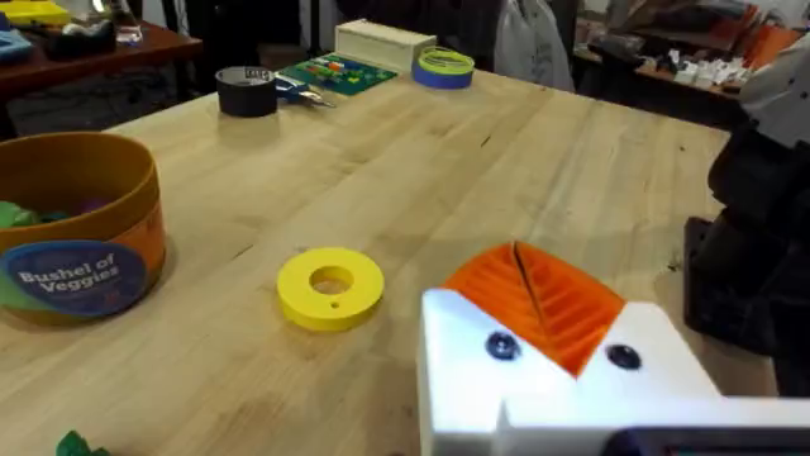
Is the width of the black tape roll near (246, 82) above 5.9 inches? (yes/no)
no
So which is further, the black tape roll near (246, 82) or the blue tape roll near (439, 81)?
the blue tape roll
